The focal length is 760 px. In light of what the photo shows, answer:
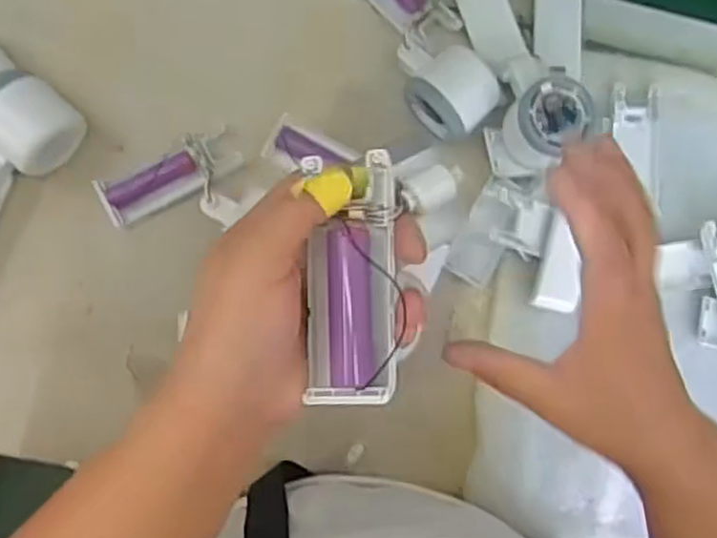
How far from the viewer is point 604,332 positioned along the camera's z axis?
315 mm

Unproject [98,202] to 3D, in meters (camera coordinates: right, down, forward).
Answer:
(-0.189, -0.048, 0.585)

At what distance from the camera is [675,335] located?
594 mm

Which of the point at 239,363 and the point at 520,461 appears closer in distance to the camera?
the point at 239,363

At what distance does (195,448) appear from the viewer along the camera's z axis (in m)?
0.305

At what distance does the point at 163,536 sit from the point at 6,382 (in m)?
0.323

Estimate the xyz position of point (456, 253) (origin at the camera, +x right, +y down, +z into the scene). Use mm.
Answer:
(78, -12, 589)

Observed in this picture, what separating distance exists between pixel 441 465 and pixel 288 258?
329 millimetres

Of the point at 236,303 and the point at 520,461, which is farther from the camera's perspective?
the point at 520,461

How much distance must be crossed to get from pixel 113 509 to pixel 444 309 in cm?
33.2

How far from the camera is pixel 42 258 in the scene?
589mm

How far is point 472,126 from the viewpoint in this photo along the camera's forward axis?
56.5 centimetres

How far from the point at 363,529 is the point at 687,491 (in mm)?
181

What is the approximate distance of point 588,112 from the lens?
54.3cm

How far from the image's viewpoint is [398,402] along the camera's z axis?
0.584 m

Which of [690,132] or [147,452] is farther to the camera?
[690,132]

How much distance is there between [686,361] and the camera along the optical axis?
23.17 inches

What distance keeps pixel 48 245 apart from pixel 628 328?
44.0 cm

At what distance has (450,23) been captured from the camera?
0.599 meters

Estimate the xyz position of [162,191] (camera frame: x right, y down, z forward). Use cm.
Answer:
(-14.3, -5.7, 58.5)

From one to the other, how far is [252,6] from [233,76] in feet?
0.187
